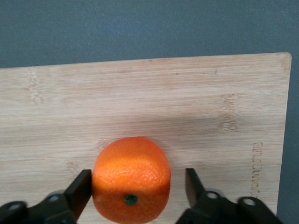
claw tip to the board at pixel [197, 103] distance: 90 millimeters
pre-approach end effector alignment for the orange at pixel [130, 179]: 3 millimeters left, then 20 millimeters up
